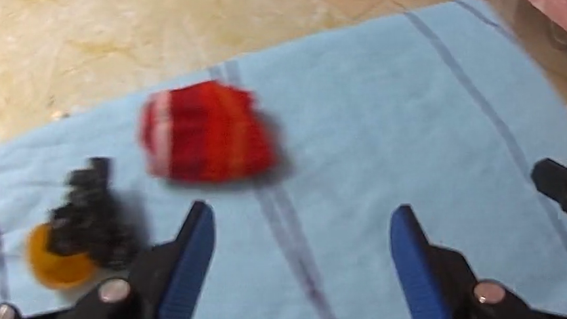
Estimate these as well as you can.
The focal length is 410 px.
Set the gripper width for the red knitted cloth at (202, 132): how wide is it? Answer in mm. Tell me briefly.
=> Somewhere near 75 millimeters.
